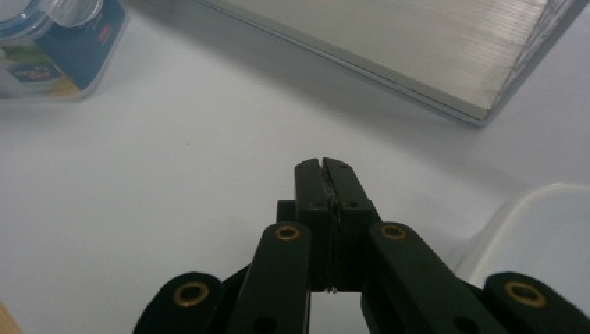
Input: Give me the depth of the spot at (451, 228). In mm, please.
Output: roughly 166 mm
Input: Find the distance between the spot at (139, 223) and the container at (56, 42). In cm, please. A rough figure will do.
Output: roughly 13 cm
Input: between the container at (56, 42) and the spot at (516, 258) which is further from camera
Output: the container at (56, 42)
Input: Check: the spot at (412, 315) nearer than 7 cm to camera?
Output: yes
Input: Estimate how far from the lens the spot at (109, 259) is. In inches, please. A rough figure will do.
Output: roughly 7 in
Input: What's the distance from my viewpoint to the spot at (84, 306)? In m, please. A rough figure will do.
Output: roughly 0.16 m
